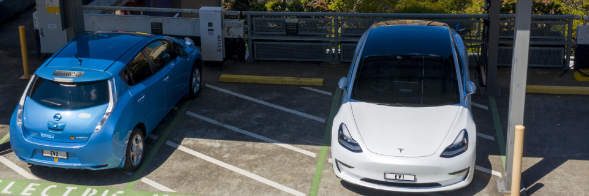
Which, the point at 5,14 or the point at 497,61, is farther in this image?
the point at 5,14

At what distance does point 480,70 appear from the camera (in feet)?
41.7

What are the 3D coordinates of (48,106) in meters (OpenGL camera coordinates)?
(-3.10, -0.11, -8.63)

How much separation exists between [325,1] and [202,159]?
1993cm

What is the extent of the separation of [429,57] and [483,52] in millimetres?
3576

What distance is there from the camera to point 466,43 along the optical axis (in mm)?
13618

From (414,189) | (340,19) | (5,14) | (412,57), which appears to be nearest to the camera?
(414,189)

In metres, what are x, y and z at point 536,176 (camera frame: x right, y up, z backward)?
(3.00, -0.97, -9.08)

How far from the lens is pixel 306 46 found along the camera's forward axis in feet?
45.6

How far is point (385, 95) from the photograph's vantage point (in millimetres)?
9179

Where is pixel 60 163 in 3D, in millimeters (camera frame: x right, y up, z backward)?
(-2908, -814, -8529)

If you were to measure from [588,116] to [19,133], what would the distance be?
27.0ft

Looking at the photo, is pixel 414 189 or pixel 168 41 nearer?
pixel 414 189

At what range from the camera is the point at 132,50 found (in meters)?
9.73

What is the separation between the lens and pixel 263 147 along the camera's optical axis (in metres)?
9.89

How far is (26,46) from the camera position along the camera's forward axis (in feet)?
42.5

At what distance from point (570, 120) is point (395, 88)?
10.6ft

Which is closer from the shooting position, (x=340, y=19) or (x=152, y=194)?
(x=152, y=194)

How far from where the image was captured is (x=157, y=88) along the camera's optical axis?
9.89 metres

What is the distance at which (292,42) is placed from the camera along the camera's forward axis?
45.6 ft

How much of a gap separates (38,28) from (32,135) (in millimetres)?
6292

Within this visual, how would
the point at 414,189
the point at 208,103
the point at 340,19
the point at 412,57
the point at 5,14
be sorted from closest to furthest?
the point at 414,189
the point at 412,57
the point at 208,103
the point at 340,19
the point at 5,14

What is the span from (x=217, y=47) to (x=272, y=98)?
90.8 inches
